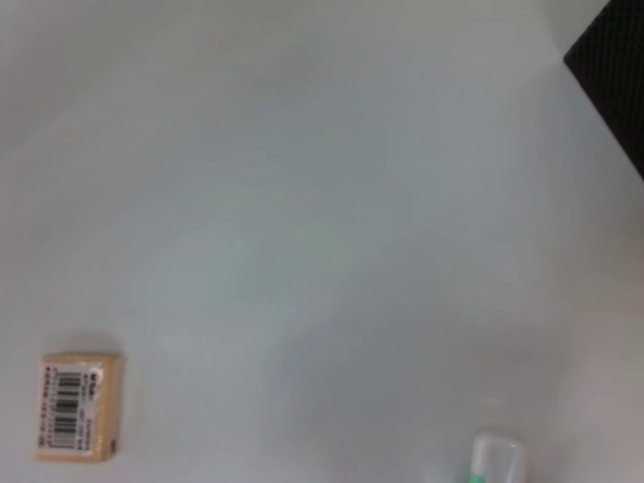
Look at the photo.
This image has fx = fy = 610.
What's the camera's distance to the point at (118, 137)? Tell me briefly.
8 inches.
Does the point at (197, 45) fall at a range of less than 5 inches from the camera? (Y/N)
N.
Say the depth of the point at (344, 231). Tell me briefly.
8 inches.
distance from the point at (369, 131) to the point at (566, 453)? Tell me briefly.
5 inches or so.
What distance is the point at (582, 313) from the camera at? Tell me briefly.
About 8 inches from the camera.
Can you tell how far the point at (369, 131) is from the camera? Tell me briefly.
About 8 inches from the camera.
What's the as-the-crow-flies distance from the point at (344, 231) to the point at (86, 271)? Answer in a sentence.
It comes to 3 inches.
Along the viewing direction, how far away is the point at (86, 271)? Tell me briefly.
Depth: 8 inches.
